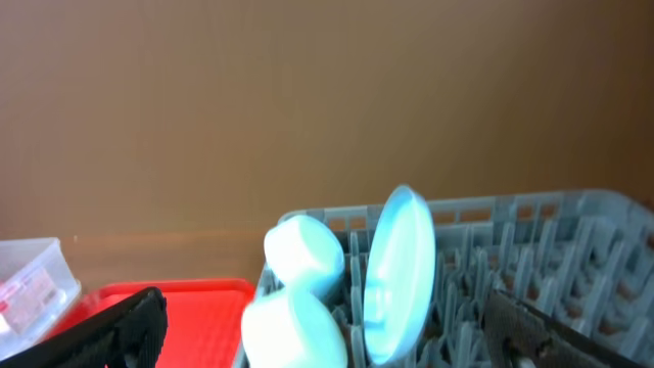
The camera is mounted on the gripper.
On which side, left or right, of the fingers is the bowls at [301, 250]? left
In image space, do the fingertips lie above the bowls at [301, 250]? no
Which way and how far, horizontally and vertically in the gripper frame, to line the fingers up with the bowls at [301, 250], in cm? 2.9 cm left; 17.5 cm down
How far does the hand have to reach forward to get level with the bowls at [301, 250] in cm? 26.6 cm
